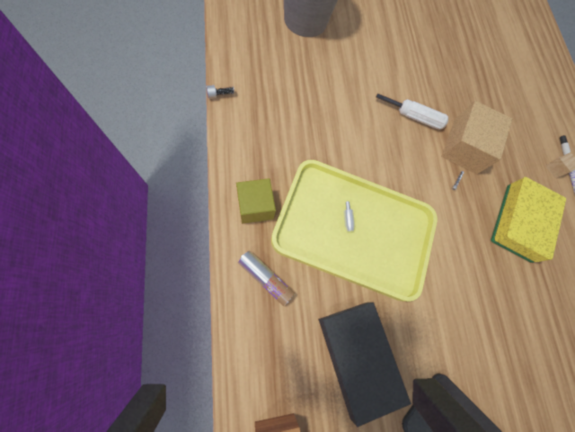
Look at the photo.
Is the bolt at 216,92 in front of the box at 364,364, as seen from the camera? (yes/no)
No
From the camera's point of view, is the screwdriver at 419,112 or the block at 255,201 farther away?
The screwdriver
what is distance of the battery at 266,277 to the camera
30.8 centimetres
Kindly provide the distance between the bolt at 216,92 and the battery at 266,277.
23.2 centimetres
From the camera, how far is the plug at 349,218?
34.1 centimetres
